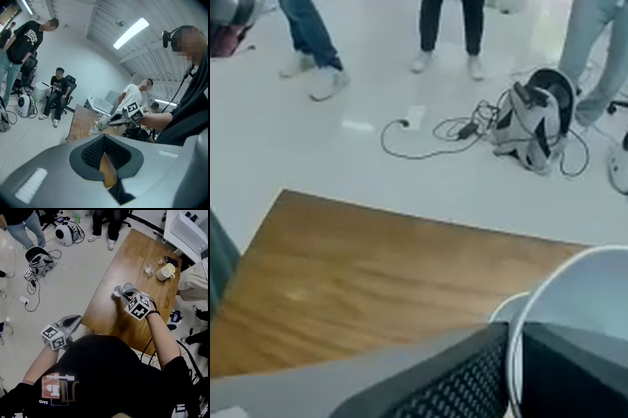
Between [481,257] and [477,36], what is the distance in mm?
1891

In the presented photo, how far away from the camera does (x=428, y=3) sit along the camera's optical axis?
1.619m

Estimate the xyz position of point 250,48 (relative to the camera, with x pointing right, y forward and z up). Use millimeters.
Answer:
(-1408, 2187, 1204)

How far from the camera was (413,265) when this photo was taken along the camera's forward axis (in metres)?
0.308

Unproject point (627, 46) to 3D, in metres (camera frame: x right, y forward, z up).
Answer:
(0.914, 1.016, 0.750)

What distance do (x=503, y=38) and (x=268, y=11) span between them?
93.81 inches

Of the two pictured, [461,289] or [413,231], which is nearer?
[461,289]

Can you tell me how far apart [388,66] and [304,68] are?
55.7cm

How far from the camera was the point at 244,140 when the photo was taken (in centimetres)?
155.6

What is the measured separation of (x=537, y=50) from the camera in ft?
7.222

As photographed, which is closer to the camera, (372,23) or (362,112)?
(362,112)

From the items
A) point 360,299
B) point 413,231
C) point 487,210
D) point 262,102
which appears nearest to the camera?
point 360,299

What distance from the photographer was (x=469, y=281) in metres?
0.295

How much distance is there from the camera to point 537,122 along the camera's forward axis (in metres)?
1.190

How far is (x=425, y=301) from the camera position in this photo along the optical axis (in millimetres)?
286

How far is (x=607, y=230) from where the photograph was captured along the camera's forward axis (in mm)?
1161

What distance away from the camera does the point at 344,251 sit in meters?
0.320

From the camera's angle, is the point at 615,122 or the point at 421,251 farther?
the point at 615,122

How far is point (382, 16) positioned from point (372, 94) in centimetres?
132.4

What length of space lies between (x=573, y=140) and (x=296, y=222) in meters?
1.590

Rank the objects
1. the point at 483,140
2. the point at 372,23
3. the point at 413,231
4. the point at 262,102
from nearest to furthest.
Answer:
the point at 413,231, the point at 483,140, the point at 262,102, the point at 372,23

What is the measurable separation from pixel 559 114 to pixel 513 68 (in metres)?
1.003

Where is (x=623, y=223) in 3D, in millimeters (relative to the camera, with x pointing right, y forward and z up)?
(931, 1171, -90)
